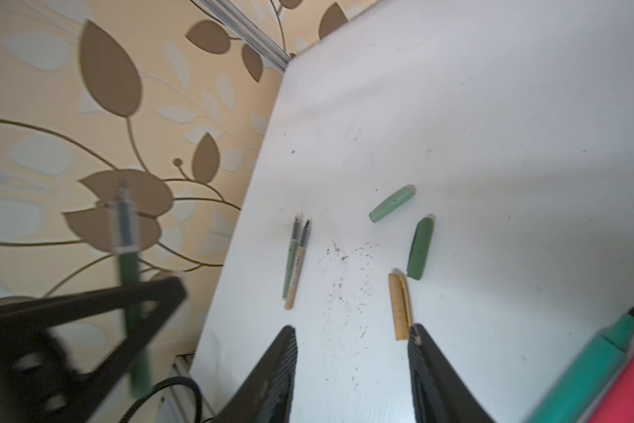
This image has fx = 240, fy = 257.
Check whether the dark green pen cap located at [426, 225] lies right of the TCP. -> Yes
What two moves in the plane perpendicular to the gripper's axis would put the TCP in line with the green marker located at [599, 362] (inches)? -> Move 6.0 inches right and 2.4 inches down.
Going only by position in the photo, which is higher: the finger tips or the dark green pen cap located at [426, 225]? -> In the photo, the dark green pen cap located at [426, 225] appears higher than the finger tips.
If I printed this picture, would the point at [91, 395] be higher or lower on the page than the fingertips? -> In the picture, the point at [91, 395] appears lower than the fingertips.
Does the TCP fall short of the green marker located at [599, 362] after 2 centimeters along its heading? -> Yes
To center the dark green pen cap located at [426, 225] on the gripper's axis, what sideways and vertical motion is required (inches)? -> Go 3.1 inches right and 1.7 inches down.
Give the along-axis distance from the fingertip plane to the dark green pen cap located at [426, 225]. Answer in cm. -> 15.1 centimeters or so.
